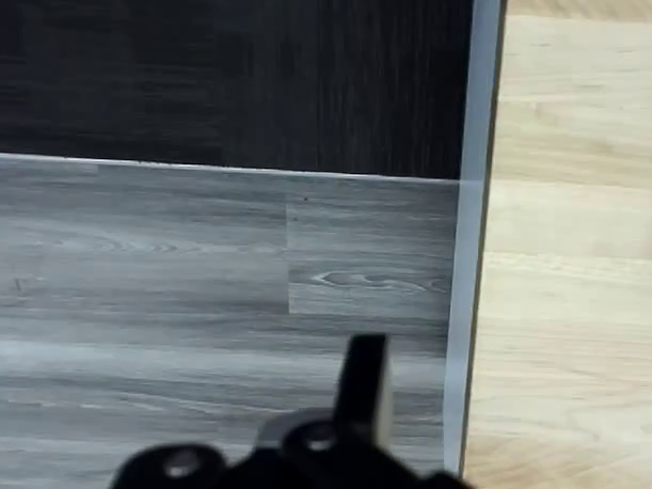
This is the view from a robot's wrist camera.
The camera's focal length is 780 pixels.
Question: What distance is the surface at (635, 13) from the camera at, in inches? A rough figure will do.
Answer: 15 in.

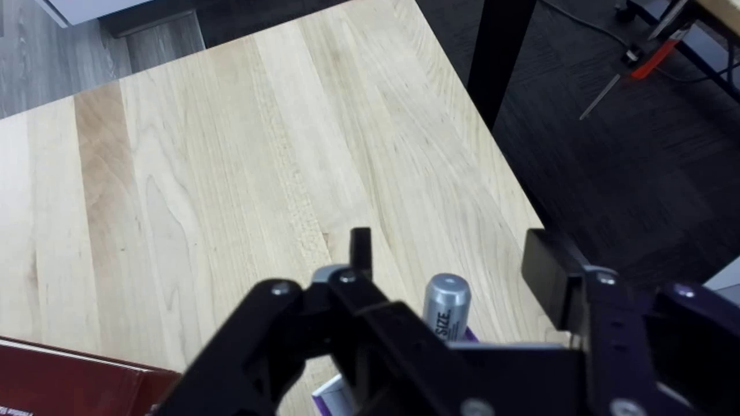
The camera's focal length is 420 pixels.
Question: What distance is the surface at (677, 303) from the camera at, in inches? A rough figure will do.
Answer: 4 in.

